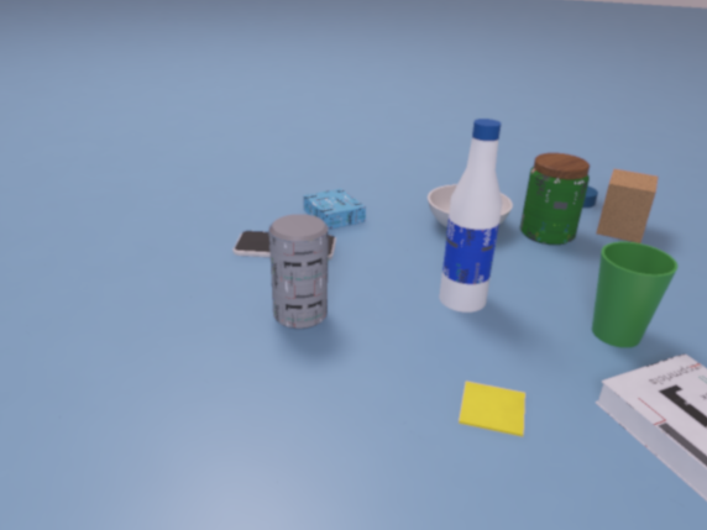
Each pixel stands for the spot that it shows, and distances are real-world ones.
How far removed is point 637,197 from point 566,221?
11.8 cm

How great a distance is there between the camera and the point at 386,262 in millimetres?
843

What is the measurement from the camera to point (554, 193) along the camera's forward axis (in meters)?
0.860

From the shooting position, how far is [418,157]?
124.2 centimetres

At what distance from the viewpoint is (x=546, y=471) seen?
52.0 cm

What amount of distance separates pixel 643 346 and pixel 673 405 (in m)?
0.138

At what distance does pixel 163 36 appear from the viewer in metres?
2.473

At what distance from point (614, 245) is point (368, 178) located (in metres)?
0.540

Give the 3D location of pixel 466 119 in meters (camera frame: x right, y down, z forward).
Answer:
(0.289, -0.373, 1.510)

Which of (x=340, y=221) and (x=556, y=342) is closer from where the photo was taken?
(x=556, y=342)

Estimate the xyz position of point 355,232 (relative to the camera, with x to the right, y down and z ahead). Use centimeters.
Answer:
(0.3, -5.0, 92.3)

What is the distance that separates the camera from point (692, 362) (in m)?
0.615

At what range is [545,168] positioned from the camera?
85.7cm

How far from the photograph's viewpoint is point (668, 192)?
111.1 cm

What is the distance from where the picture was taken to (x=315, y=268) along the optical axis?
0.660m

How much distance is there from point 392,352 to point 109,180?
27.11 inches

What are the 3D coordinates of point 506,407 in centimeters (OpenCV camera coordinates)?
(15.2, 14.1, 58.6)

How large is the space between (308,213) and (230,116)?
0.610 meters

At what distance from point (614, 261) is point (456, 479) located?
344 millimetres
